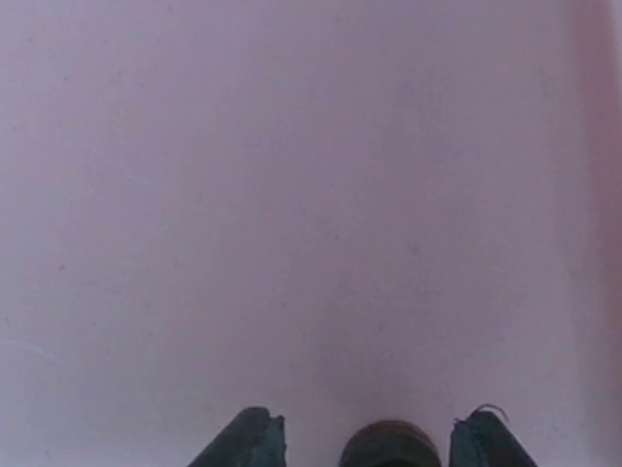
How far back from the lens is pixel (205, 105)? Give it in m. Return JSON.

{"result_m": 0.111}

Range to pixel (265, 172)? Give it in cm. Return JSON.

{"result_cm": 11.1}

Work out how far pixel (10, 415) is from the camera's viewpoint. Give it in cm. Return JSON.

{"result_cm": 11.6}

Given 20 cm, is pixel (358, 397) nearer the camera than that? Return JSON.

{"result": true}

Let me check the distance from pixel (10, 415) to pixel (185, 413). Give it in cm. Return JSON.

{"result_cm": 2.7}

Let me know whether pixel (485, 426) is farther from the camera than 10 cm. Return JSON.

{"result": false}

